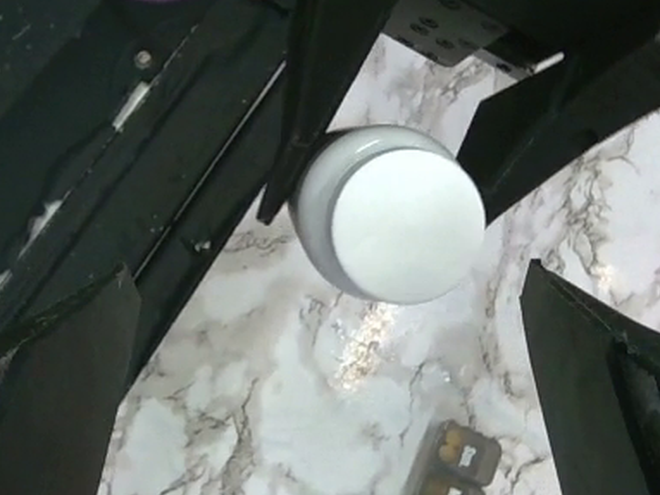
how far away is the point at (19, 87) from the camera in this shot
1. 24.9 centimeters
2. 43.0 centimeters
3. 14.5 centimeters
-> 2
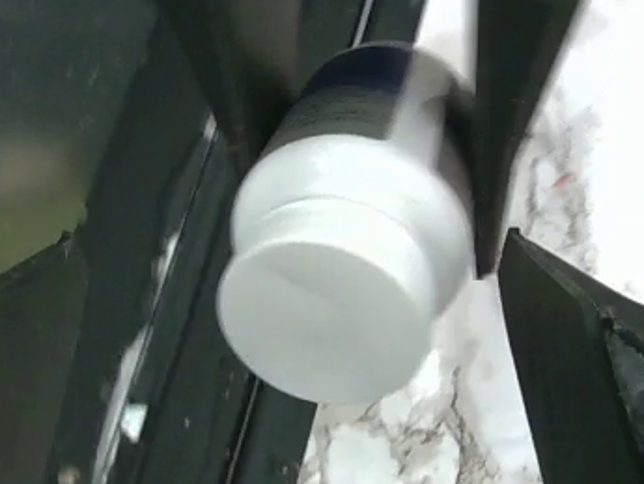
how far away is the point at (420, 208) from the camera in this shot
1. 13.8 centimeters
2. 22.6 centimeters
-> 1
